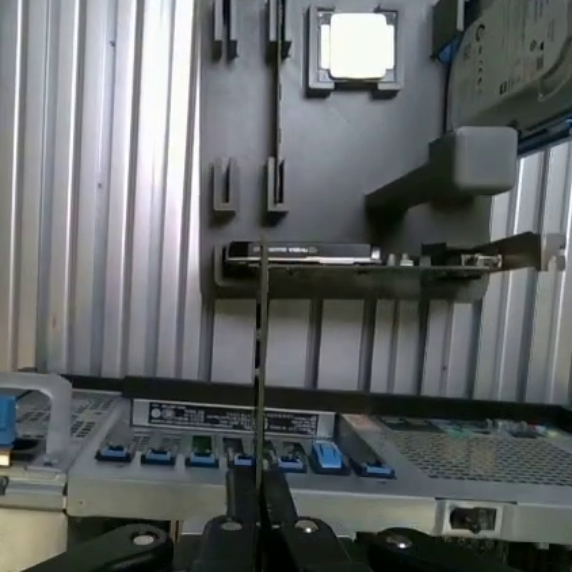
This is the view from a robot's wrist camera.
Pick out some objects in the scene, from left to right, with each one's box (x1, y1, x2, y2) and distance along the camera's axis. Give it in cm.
computer processor: [305, 7, 403, 98], 35.6 cm
gray plastic holder: [366, 127, 518, 214], 24.1 cm

